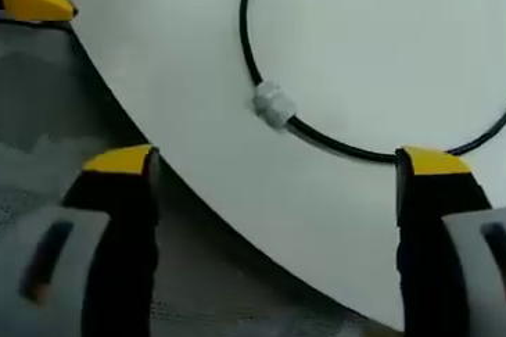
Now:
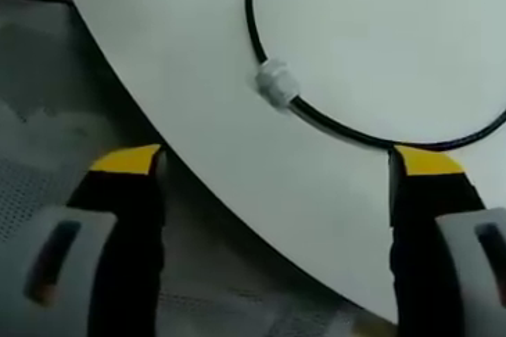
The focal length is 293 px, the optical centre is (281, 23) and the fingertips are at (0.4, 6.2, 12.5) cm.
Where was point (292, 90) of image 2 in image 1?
[287, 110]
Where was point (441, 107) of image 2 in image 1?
[438, 117]
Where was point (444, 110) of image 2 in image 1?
[440, 117]
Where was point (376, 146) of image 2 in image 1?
[373, 160]
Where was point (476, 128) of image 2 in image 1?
[474, 135]
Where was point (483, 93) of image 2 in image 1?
[479, 99]
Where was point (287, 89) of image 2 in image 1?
[283, 110]
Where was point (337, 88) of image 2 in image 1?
[332, 102]
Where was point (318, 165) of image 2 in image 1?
[316, 182]
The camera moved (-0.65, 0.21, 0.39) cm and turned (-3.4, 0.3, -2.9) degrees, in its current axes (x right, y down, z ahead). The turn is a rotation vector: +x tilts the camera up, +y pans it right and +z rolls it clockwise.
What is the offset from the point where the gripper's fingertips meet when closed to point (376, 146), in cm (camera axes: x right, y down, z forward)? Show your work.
Match in image 1: (373, 160)
Lens distortion: large, but it has little effect on this depth
Corrected for the turn = (373, 160) rotated by (3.4, -0.3, 2.9) degrees = (363, 143)
Shift in x = 363 - 376 = -13 px
Pixels from centre = 363 - 281 = 82 px
Depth = (focal length · move right - pixels from centre · move ahead) / shift = (293 · (-0.65) - 82 · 0.39) / (-13) = (-190.45 - 31.98) / (-13) = -222.43 / (-13) = 17.1 cm
Right of the camera ≈ 6.2 cm
Down from the camera ≈ 7.9 cm
Offset = (right, down, depth) - fingertips = (6.2, 7.9, 17.1) - (0.4, 6.2, 12.5) = (5.8, 1.7, 4.6) cm
Would the fingertips close on that exact spot? no
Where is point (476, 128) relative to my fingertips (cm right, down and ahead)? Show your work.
Match in image 1: (474, 135)
Lens distortion: too large to triangulate
Depth by eye ≈ 16.4 cm
Right of the camera ≈ 13.8 cm
Down from the camera ≈ 7.4 cm
Offset = (right, down, depth) - fingertips = (13.8, 7.4, 16.4) - (0.4, 6.2, 12.5) = (13.4, 1.2, 3.9) cm
Would the fingertips close on that exact spot? no
